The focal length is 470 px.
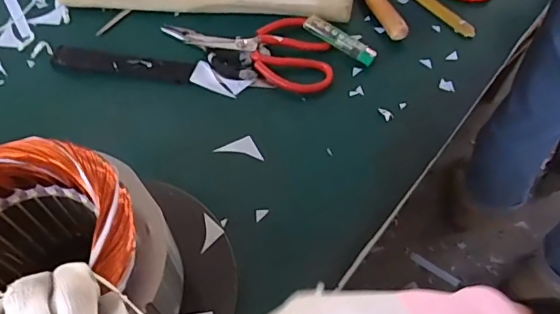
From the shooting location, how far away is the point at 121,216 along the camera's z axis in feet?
0.866

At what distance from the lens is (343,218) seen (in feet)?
1.429

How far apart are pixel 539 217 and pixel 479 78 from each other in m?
0.991

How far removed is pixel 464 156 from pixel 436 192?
0.425 feet

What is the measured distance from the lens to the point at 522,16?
0.547 meters

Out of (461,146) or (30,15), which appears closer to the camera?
(30,15)

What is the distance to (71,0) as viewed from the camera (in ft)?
1.721

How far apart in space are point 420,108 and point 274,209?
18.3cm

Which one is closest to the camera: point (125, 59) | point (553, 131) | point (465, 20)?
point (125, 59)

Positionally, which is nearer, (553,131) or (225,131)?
(225,131)

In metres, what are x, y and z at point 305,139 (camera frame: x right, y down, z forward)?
(0.024, -0.017, 0.450)

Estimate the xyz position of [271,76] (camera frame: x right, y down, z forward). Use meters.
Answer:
(-0.009, -0.085, 0.491)

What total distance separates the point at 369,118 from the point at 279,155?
0.341 feet

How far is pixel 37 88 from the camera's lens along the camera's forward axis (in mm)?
482

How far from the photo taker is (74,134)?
17.96 inches

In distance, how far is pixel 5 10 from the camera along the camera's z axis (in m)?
0.544

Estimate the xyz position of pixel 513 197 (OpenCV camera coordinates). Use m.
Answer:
(0.519, 0.090, 1.038)

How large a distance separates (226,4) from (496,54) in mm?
307

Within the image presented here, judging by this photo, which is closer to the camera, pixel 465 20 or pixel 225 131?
pixel 225 131

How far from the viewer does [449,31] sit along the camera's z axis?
0.544m

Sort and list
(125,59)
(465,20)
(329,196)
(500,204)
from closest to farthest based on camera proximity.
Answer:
(329,196), (125,59), (465,20), (500,204)

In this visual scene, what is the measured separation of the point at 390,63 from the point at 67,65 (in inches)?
13.72

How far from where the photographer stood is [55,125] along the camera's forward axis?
1.510 ft
